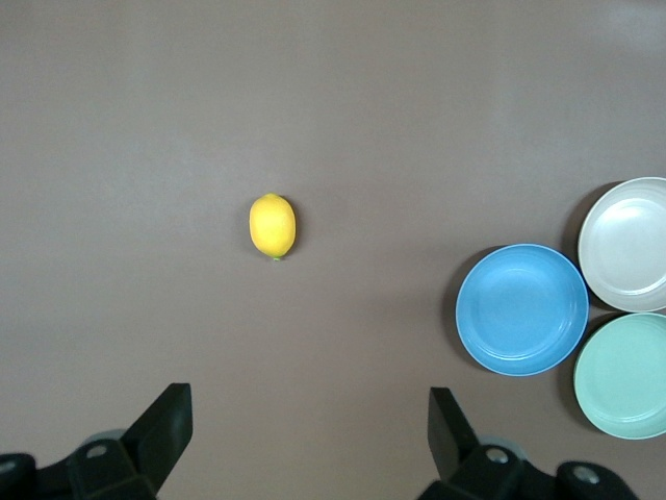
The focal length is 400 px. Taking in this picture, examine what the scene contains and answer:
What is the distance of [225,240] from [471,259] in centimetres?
36.6

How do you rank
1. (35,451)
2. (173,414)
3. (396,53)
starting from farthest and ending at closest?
(35,451) → (396,53) → (173,414)

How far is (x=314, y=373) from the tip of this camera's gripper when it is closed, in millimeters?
463

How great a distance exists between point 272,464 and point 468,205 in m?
0.495

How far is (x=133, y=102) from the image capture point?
0.573m

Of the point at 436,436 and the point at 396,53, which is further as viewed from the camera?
the point at 396,53

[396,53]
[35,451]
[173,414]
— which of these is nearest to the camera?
[173,414]

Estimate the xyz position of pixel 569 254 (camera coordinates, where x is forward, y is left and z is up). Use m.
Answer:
(0.601, -0.350, 0.000)

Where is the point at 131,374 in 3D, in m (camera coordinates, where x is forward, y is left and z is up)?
(0.607, 0.310, -0.182)

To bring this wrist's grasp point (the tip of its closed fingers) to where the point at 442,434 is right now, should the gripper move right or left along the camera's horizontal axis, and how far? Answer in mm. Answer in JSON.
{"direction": "right", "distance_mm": 45}

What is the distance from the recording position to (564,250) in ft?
1.969

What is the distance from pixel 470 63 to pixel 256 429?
0.631 m

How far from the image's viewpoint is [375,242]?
1.955ft

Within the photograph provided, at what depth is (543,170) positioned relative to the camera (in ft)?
1.937

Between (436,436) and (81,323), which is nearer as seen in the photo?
(436,436)

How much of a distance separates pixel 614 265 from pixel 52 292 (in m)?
0.833

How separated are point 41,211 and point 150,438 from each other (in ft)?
2.006

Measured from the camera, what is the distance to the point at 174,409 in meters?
0.135

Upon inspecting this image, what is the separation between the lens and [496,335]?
0.598 meters

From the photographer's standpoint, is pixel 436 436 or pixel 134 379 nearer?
pixel 436 436

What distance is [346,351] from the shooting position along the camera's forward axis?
23.98 inches

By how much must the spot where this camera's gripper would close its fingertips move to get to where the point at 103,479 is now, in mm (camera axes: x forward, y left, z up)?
(-73, 43, 11)

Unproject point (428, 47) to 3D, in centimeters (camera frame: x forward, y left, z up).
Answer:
(57.3, -13.2, 29.6)

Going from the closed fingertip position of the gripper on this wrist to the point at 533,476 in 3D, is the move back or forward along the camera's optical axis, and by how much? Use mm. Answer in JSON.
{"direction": "back", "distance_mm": 61}

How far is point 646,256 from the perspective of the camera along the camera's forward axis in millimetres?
588

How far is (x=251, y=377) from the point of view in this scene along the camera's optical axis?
610 mm

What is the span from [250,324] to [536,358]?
430 millimetres
